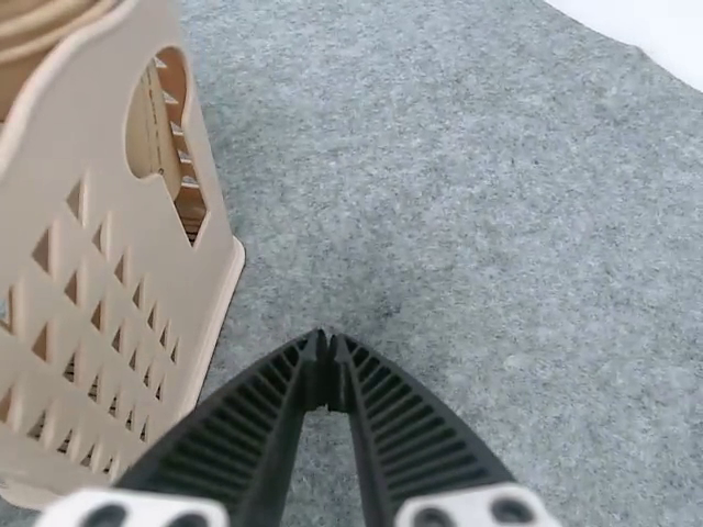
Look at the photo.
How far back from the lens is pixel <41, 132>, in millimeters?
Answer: 105 mm.
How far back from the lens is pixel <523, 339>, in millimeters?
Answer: 247 mm.
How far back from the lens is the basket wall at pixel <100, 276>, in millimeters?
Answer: 139 mm.
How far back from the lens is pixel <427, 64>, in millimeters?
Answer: 370 mm.
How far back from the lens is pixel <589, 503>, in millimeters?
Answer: 205 mm.
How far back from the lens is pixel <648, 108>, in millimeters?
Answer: 348 mm.
